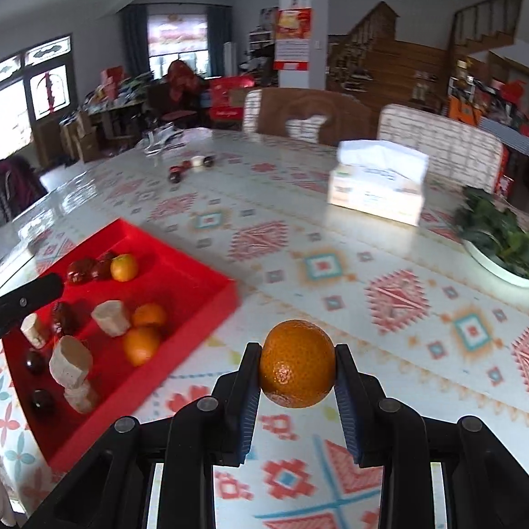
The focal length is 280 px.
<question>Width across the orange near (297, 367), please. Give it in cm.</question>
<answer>2.9</answer>
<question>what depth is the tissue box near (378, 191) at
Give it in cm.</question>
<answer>37.4</answer>
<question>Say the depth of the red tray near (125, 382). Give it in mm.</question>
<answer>168</answer>
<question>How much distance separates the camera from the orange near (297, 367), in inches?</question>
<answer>3.8</answer>
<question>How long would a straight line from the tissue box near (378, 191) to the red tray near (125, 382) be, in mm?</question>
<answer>378</answer>
